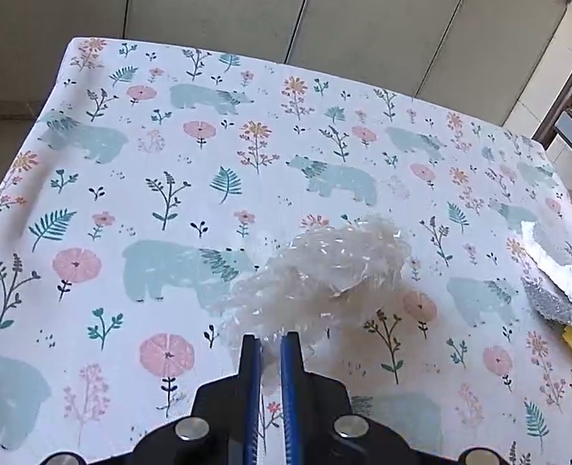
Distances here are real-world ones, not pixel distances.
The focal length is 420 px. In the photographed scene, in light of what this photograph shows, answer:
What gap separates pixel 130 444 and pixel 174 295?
7.2 centimetres

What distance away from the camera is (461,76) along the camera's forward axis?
1.088m

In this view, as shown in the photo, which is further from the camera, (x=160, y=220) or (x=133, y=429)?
(x=160, y=220)

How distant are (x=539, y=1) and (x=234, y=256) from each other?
4.043 ft

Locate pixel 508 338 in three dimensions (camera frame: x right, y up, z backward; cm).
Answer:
(13.6, -6.4, -22.7)

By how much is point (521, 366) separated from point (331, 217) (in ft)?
0.488

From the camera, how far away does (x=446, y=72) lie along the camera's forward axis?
3.516ft

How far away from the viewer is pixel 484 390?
7.67 inches

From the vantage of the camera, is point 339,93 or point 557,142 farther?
point 557,142

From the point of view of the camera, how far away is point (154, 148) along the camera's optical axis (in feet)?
0.827

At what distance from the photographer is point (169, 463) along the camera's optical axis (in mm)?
64

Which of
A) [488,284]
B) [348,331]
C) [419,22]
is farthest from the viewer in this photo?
[419,22]

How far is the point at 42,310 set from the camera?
6.13 inches

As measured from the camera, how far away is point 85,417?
133 millimetres

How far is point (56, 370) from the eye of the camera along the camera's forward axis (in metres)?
0.141

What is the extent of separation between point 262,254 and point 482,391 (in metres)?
0.138

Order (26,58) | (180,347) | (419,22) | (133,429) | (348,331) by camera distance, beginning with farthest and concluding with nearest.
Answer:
(419,22) → (26,58) → (348,331) → (180,347) → (133,429)

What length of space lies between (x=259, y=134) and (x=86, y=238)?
14.8 cm

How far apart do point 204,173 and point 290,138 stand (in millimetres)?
80

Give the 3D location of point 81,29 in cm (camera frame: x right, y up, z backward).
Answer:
(-46.1, 46.8, -80.1)

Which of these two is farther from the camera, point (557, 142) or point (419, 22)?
point (557, 142)

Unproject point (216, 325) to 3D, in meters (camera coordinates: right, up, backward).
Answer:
(-0.030, -0.041, -0.180)

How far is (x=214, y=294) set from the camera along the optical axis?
0.629 ft
